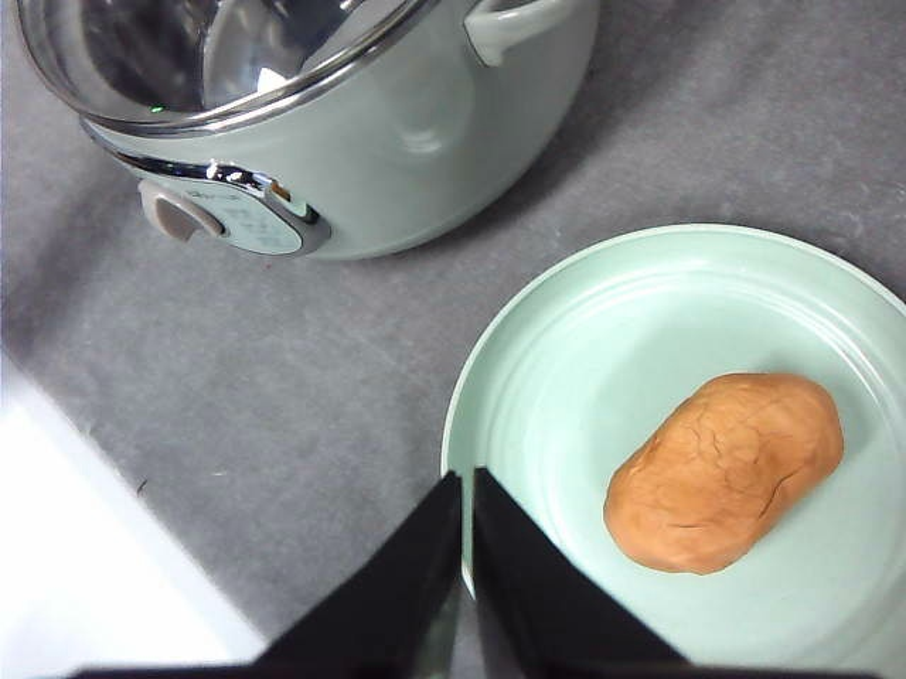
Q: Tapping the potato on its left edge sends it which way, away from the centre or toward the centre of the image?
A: Away from the centre
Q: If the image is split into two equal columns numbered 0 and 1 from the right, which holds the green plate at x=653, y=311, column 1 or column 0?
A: Column 0
